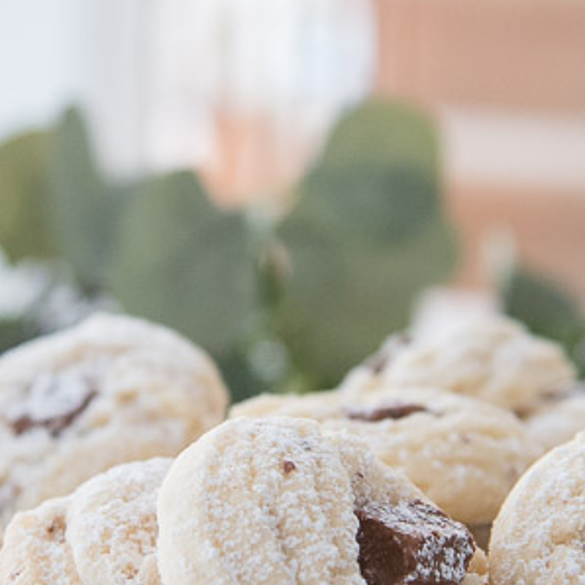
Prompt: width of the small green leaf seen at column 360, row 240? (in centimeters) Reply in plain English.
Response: That'd be about 4 cm.

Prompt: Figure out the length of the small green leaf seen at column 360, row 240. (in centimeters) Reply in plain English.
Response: 8 cm or so.

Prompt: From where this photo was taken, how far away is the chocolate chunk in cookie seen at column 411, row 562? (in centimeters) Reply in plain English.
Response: 43 cm.

